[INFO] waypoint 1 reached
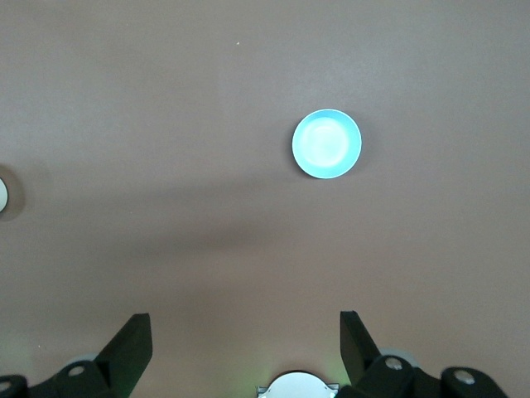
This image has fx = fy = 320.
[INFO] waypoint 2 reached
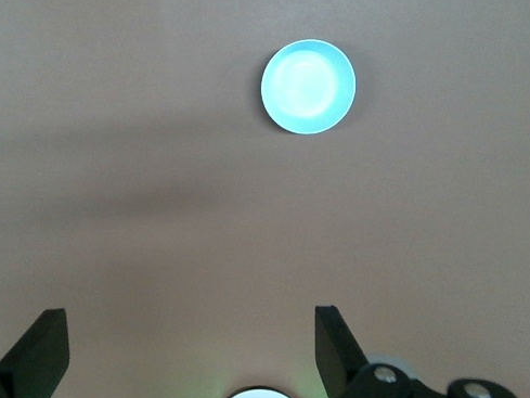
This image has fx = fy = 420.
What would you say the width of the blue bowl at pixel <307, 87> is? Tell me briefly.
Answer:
12.4 centimetres or so.
